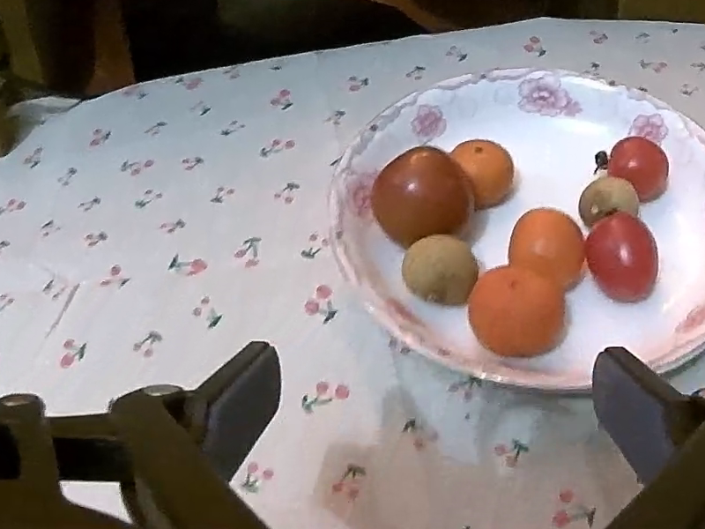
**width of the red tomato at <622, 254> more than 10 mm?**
Yes.

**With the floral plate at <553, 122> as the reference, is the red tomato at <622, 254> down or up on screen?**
down

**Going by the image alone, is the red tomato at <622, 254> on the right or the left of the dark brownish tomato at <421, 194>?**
right

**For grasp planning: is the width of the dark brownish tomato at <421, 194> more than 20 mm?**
Yes.

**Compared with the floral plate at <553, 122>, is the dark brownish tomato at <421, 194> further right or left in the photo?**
left

